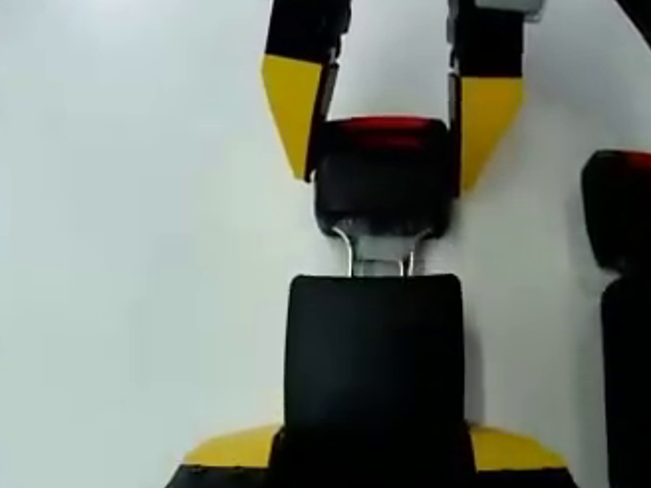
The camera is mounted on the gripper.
Between the point at 70,106 and the point at 427,82, what's the distance? (in mm) Roughly is fine. Just the number.
231

Who's closer to the camera, the point at 181,88 or the point at 346,207?
point at 346,207

So which is further, the point at 427,82 or the point at 306,225?
point at 427,82

Camera-to-point at 574,34 range? (in mm) Roughly is fine. Just the number.
198

From this vantage point, how far off is the point at 70,106? (in mm) Roughly is fine. Just the number.
237

Using depth, how far is the point at 588,373 from the point at 346,207? (in mm) Roughly is fine. Just the number.
104

Find the depth of the point at 588,373. (in mm) Roughly is fine. Just the number.
120

